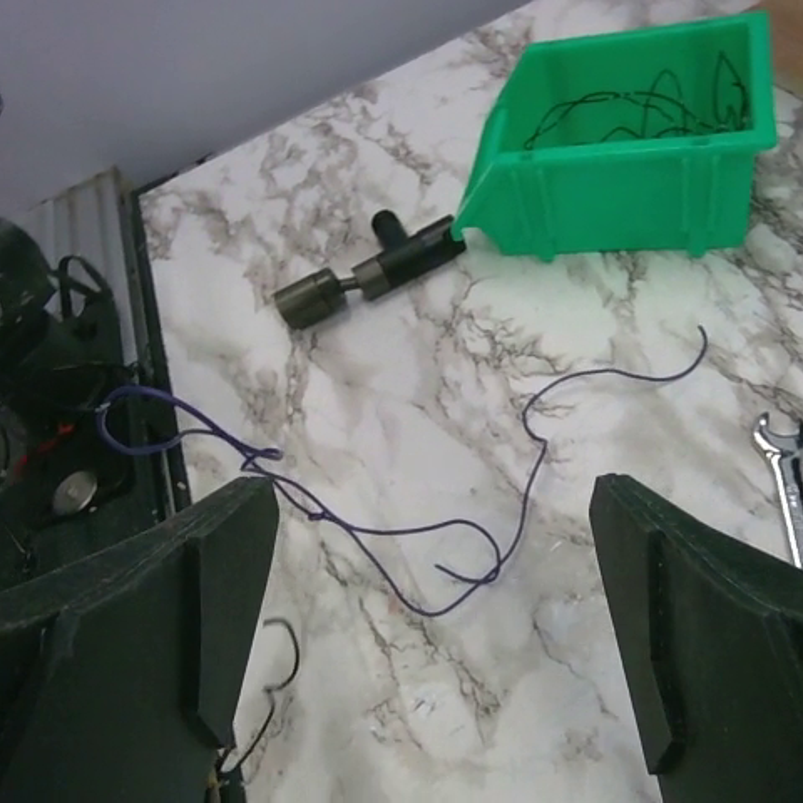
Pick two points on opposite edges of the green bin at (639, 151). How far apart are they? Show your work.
True size ≈ 13.0 cm
Edges: (604, 36), (618, 248)
Size in pixels = √((618 − 604)² + (248 − 36)²) = 212 px
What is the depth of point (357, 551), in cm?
33.7
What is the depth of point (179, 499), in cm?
38.8
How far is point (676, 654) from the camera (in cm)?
9.6
